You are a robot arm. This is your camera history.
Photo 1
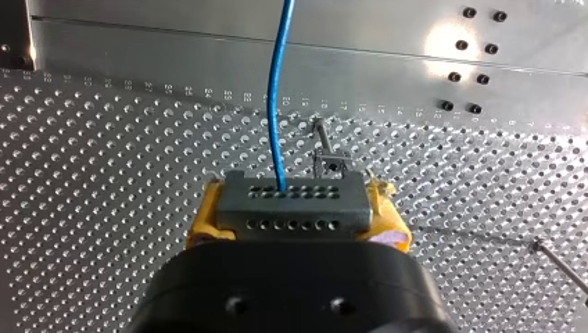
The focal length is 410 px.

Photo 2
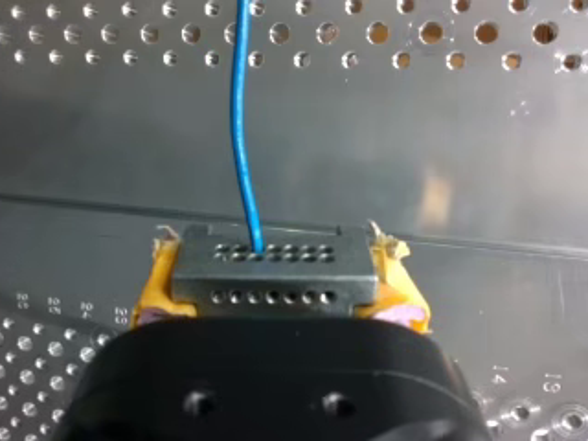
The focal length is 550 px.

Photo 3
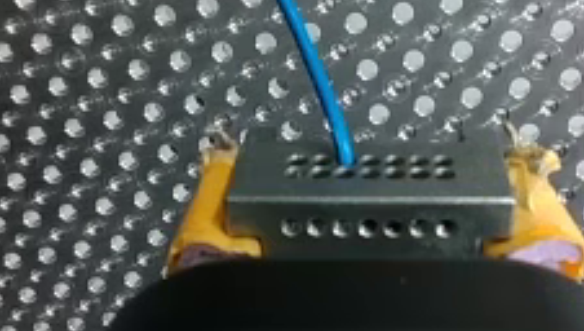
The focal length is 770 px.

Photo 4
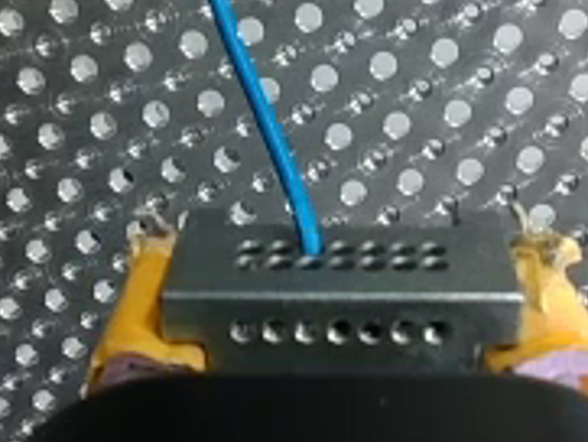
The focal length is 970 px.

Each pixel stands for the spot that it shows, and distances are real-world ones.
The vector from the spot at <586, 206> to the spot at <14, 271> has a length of 20.9 centimetres.
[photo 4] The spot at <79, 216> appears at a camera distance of 35.5 centimetres.
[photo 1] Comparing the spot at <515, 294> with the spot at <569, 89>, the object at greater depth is the spot at <515, 294>.
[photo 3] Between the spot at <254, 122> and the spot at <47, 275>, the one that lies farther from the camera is the spot at <47, 275>.
